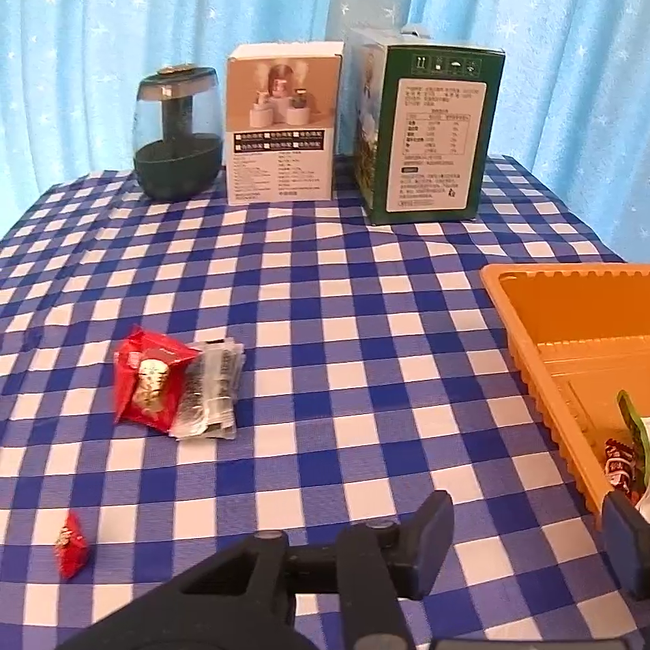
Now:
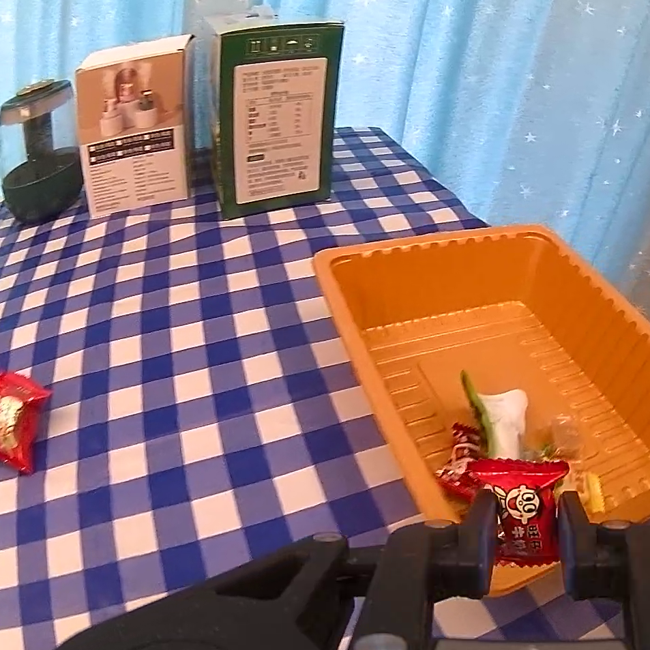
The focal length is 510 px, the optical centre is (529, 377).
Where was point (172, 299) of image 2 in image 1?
[323, 292]
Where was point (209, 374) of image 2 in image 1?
[364, 366]
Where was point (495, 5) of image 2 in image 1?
[628, 50]
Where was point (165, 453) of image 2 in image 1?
[316, 436]
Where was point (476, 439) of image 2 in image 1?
[629, 456]
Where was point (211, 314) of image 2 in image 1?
[364, 311]
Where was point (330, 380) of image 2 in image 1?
[486, 388]
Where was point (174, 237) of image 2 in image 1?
[320, 234]
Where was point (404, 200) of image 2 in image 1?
[546, 229]
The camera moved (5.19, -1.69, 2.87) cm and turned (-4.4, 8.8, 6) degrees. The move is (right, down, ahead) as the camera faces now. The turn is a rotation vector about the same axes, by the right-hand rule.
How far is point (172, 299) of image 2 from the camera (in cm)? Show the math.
Match in image 1: (323, 292)
Lens distortion: too large to triangulate
Depth ≈ 35.5 cm
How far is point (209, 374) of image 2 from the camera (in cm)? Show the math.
Match in image 1: (364, 366)
Lens distortion: too large to triangulate
Depth ≈ 32.0 cm
